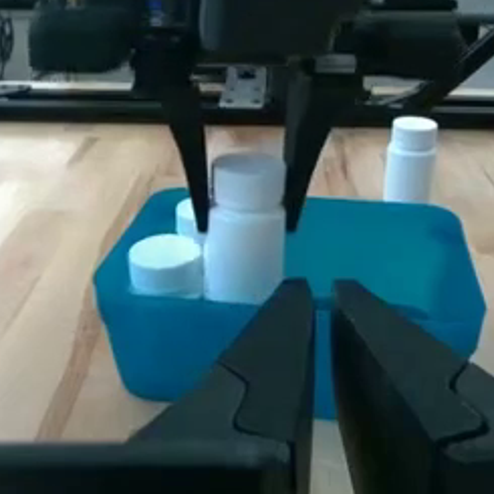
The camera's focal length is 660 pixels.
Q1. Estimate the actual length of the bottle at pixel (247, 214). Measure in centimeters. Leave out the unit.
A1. 7.4

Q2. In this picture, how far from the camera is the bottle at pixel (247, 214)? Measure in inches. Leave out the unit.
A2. 12.2

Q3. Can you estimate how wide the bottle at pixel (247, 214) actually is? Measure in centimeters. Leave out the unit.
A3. 3.7

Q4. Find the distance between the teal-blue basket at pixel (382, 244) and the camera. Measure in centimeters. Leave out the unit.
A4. 41.8

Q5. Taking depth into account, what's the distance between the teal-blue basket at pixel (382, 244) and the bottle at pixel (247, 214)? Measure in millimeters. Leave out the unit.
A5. 138

